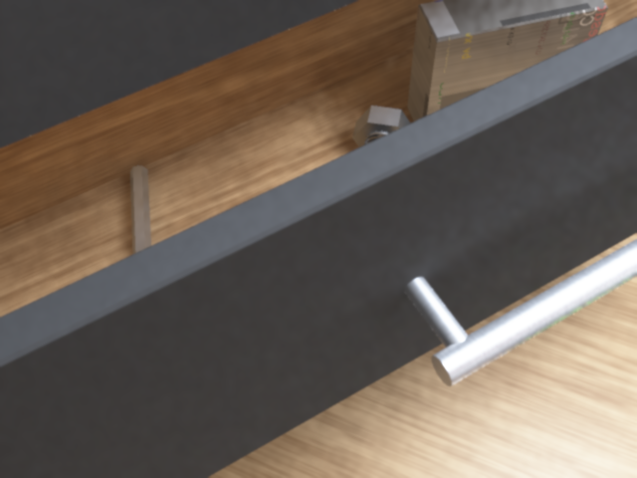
the surface at <25, 110> depth from viewpoint (metres) = 0.167
foreground pick, the surface at <376, 179> vs the surface at <586, 28> = surface at <376, 179>
distance from the surface at <612, 71> to the box located at <490, 44> (metres) = 0.123
the box located at <490, 44> camera range (metres) = 0.323
the surface at <391, 121> distance from viewpoint (metres) = 0.345
